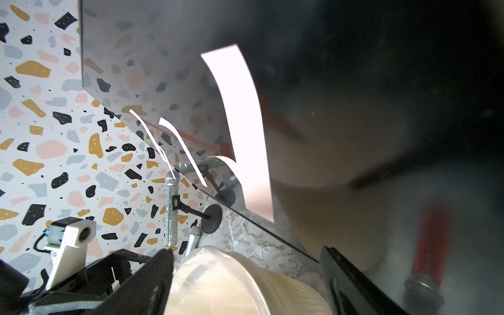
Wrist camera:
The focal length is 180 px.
Going by the picture from the wrist, should the gripper shift up or shift down to point at the big curled sticky note at <243, 122>? up
how much left or right till im lined up with the big curled sticky note at <243, 122> left 0.004 m
The big curled sticky note at <243, 122>: how far in front of the fingers, along the direction the hand points? 0.027 m
